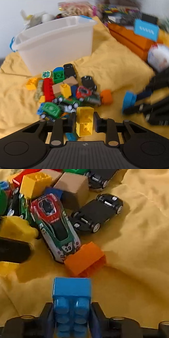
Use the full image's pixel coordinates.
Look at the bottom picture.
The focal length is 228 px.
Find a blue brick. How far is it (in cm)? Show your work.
Pixel: (72, 308)
Endpoints: (53, 307), (89, 309)
Apparent size = sqrt((89 - 53)**2 + (309 - 307)**2) = 36 px
True size ~ 2.0 cm
Depth = focal length * true size / apparent size = 228 * 2.0 / 36 = 12.7 cm
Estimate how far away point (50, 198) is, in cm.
19.8
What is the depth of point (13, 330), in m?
0.09
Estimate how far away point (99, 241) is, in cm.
21.4
